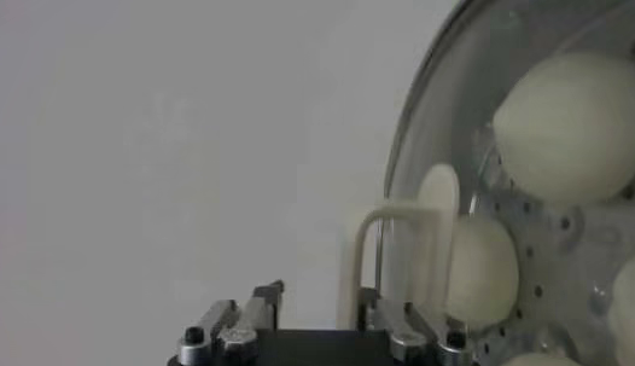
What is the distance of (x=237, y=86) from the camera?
463 mm

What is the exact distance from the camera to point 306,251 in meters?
0.477

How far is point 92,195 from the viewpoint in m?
0.442

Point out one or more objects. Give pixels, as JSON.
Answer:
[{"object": "glass lid", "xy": [442, 128]}]

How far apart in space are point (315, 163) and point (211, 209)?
0.134 metres

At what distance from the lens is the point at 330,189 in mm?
480

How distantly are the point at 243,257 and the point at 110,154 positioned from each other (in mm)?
194

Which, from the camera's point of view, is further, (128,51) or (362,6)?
(362,6)

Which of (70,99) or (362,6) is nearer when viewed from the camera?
(70,99)

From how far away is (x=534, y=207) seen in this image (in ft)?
0.845

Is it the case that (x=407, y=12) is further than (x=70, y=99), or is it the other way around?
(x=407, y=12)

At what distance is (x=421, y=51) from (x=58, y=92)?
426 millimetres

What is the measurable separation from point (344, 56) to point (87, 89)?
299mm

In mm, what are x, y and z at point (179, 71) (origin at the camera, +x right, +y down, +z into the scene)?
(-160, -128, 453)

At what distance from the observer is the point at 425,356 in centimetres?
15.2

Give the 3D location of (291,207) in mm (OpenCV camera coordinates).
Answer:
(-32, 29, 474)

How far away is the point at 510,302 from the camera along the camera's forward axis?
0.847 feet

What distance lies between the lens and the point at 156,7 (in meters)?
0.447
